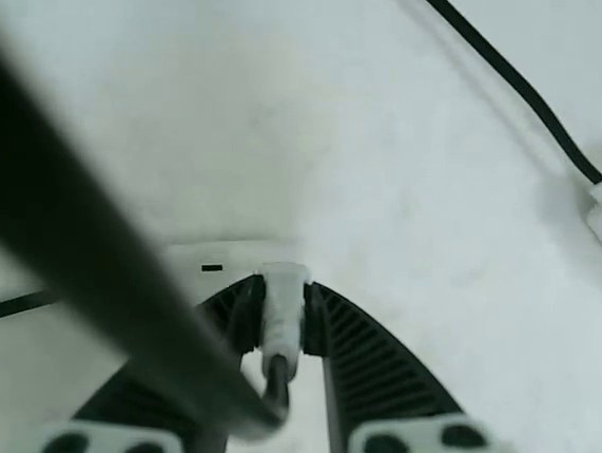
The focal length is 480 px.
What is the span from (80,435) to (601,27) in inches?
9.13

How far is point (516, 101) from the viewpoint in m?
0.192

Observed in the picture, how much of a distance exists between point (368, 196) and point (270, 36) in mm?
73

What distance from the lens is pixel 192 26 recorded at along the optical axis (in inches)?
7.20

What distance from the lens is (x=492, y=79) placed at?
0.192 meters

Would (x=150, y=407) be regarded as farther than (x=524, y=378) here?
No

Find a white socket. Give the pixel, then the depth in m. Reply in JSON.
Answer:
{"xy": [207, 260], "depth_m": 0.176}

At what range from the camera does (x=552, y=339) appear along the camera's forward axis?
186 millimetres

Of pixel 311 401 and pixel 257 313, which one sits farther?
pixel 311 401

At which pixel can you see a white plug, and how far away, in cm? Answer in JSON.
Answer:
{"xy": [280, 299], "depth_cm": 12.0}

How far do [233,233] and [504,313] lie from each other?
0.107 m

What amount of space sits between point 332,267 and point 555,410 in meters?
0.099

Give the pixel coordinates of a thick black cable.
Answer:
[86,272]

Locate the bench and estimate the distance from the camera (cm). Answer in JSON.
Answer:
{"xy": [276, 94], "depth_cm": 18.3}

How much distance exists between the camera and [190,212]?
6.96 inches

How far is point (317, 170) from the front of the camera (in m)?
0.182

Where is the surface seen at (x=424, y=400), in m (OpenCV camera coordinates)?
(0.022, 0.030, 0.086)

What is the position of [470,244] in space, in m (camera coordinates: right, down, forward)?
(0.065, 0.007, 0.186)

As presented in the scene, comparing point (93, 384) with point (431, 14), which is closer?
point (93, 384)

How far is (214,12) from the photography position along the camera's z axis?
184mm

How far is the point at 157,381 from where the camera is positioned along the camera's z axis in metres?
0.083
